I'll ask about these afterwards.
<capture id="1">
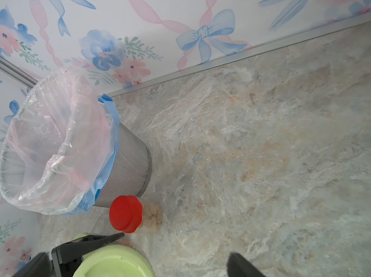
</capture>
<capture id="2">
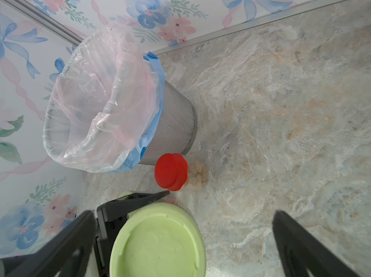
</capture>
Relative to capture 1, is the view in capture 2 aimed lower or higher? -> lower
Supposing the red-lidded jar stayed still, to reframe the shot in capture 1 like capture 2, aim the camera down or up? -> down
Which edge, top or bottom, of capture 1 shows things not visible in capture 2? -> top
